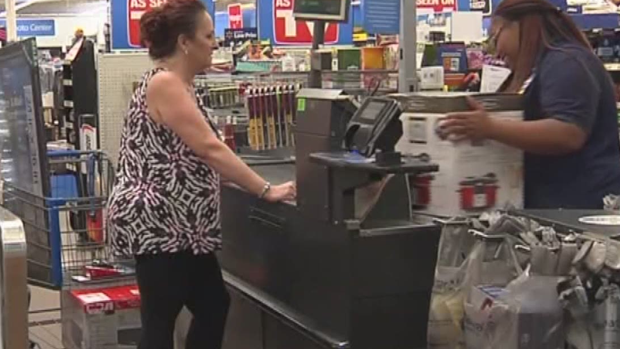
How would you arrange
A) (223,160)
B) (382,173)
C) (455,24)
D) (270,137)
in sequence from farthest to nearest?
1. (455,24)
2. (270,137)
3. (223,160)
4. (382,173)

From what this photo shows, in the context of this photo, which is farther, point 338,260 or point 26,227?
point 26,227

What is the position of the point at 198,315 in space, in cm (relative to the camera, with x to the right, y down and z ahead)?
(-41, 52, 373)

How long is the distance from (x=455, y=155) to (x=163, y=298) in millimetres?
1242

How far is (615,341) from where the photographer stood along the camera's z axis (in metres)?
2.23

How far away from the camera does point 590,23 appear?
9881 millimetres

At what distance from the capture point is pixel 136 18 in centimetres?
891

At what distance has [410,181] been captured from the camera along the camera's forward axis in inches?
122

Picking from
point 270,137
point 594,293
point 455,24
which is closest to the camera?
point 594,293

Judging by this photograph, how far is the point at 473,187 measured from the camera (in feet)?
9.71

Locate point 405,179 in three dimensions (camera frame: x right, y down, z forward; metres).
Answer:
(0.29, 0.01, 3.09)

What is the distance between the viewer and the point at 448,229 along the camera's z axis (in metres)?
2.66

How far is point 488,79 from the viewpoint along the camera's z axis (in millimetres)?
3974

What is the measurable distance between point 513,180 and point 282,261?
0.91 meters

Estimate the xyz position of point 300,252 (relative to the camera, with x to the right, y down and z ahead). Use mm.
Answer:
(-32, 255, 3327)

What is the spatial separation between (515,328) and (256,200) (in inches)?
65.7

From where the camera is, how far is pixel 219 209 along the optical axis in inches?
154

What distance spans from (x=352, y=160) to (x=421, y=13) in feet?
27.8

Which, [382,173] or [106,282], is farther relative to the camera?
[106,282]

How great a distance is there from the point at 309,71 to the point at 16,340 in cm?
383

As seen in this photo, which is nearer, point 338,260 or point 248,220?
point 338,260

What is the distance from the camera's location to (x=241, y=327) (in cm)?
412

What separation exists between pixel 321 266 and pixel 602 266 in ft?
3.51
